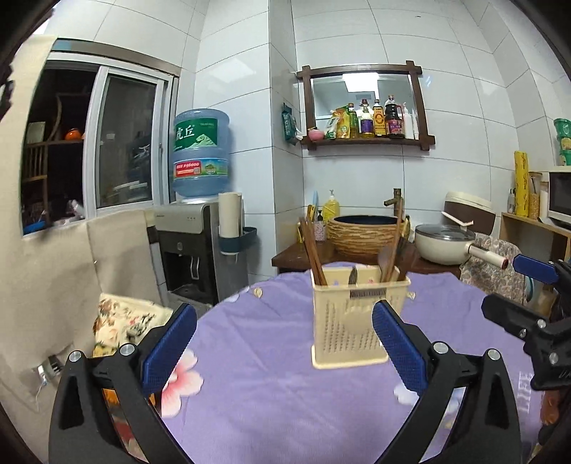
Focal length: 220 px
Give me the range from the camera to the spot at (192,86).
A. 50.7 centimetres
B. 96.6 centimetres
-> B
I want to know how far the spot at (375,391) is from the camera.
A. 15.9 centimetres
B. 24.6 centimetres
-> B
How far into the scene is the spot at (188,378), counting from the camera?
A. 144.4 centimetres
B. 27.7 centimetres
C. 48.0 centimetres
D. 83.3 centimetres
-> B
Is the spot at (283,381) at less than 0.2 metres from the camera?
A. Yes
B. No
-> B
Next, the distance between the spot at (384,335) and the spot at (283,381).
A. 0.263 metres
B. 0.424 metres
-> A
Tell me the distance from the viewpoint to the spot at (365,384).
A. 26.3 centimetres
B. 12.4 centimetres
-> A
